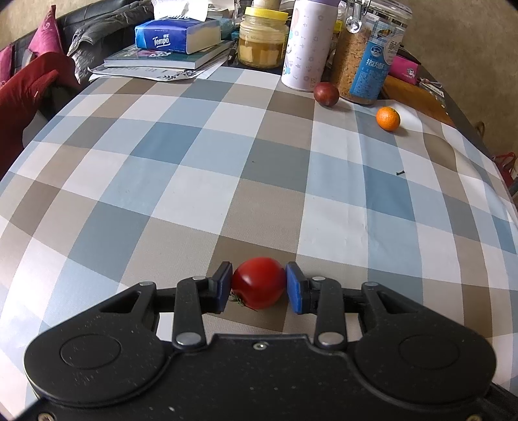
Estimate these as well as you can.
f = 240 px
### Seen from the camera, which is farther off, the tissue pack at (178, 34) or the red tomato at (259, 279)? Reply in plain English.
Comparing how far the tissue pack at (178, 34) and the red tomato at (259, 279) are from the camera, the farther is the tissue pack.

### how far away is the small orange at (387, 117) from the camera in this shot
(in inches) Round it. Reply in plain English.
The z-distance from the camera to the small orange at (387, 117) is 12in.

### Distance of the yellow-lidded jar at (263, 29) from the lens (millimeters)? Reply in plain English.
The yellow-lidded jar at (263, 29) lies at roughly 315mm from the camera.

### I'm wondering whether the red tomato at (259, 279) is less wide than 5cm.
Yes

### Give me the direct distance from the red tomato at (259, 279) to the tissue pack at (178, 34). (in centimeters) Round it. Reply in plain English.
The red tomato at (259, 279) and the tissue pack at (178, 34) are 42cm apart.

